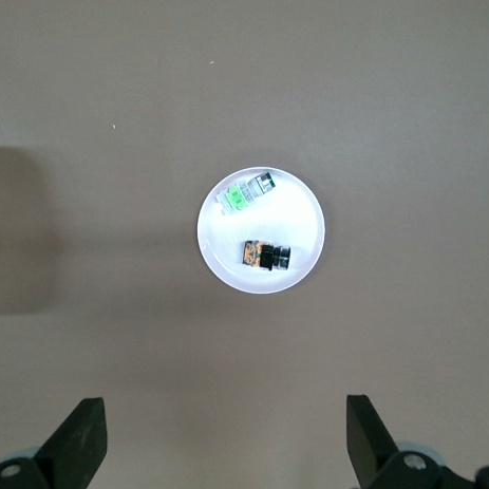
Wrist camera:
[INFO] the small green-and-silver component @ (247, 192) separation from fingertips (cm): 43.5
[INFO] fingertip-to-orange switch @ (265, 255) distance (cm): 43.9
